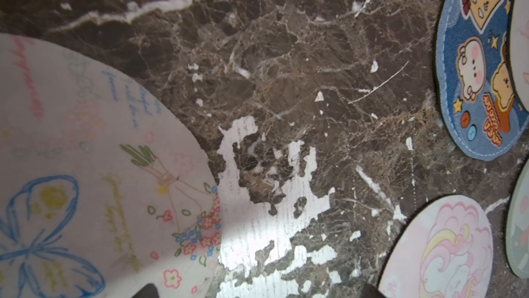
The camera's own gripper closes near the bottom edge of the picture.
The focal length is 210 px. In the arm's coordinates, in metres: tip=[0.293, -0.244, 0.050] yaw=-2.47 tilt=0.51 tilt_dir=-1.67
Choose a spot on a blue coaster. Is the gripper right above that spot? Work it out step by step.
Blue coaster: pixel (485, 117)
Going straight down, the gripper lands at: (236, 253)
Error right in the picture ≈ 0.250 m
Error up in the picture ≈ 0.091 m
Picture right, in the arm's axes = (cos(yaw), sin(yaw)) = (cos(-2.47), sin(-2.47)) = (-0.783, -0.622)
Picture up, in the arm's axes = (-sin(yaw), cos(yaw)) = (0.622, -0.783)
Move = error right × picture right + error up × picture up = 0.250 × (-0.783, -0.622) + 0.091 × (0.622, -0.783) = (-0.139, -0.227) m
New position = tip + move = (0.293, -0.244) + (-0.139, -0.227) = (0.154, -0.471) m
Distance to move = √((-0.139)² + (-0.227)²) = 0.266 m
Lined up (within 0.02 m)? 0.266 ≥ 0.02, so no
